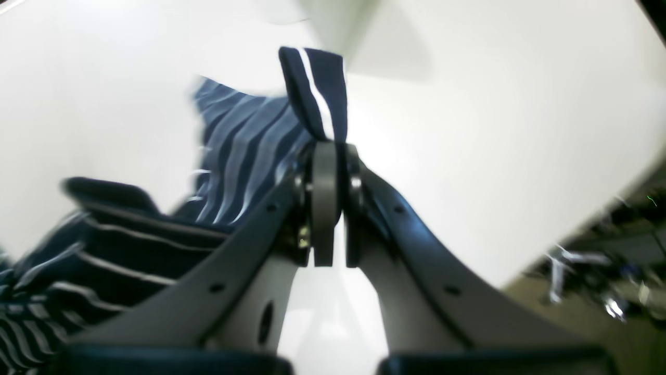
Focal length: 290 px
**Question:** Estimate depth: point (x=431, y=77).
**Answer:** 47.7 cm.

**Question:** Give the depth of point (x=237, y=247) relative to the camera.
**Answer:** 7.1 cm.

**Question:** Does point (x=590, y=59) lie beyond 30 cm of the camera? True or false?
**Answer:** True.

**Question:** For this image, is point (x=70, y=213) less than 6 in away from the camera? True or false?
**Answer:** False.

